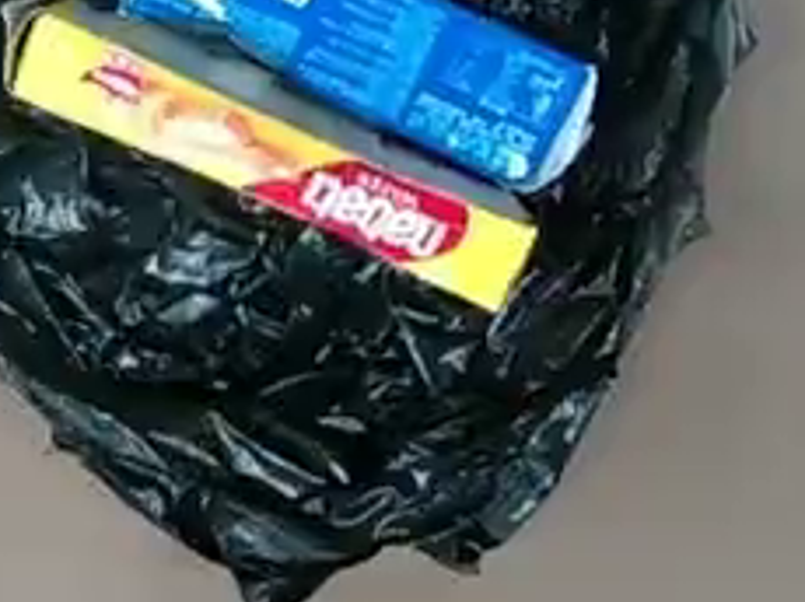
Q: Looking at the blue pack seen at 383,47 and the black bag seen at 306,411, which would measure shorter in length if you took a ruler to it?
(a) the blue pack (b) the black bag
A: (a) the blue pack
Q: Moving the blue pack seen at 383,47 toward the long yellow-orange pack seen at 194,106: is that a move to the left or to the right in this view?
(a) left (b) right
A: (a) left
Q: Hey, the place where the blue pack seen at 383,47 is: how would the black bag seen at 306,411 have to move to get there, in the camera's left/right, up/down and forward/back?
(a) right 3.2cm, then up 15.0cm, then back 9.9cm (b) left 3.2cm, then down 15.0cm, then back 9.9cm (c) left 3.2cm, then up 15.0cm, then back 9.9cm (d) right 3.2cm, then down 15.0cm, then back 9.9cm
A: (a) right 3.2cm, then up 15.0cm, then back 9.9cm
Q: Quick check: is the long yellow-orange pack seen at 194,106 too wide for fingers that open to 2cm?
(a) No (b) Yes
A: (b) Yes
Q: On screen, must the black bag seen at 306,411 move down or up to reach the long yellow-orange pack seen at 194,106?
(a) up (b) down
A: (a) up
